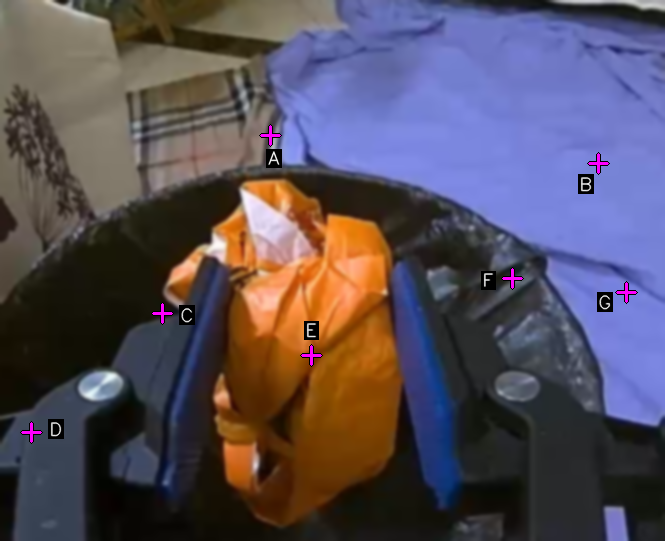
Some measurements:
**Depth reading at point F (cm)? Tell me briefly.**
Roughly 25.8 cm from the viewpoint.

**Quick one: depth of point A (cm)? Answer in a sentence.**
It's about 120.0 cm away.

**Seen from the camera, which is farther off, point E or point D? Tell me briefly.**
Point E, I'd say.

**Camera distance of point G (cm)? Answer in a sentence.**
The depth is 87.2 cm.

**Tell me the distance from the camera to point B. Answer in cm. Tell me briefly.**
Roughly 105.2 cm from the viewpoint.

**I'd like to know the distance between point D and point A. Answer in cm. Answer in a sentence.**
My estimate is 117.3 cm.

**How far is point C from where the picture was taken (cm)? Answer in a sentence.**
I'd estimate 32.8 cm.

